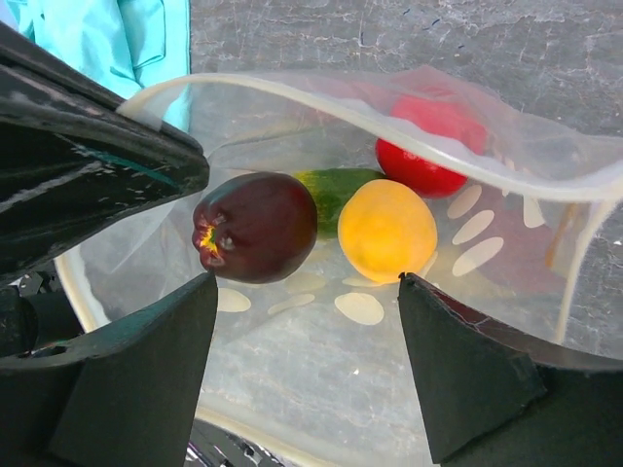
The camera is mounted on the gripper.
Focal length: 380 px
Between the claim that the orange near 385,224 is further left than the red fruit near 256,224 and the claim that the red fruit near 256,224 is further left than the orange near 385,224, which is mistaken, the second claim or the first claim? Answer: the first claim
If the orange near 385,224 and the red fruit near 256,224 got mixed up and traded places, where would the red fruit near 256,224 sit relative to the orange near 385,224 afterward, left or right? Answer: right
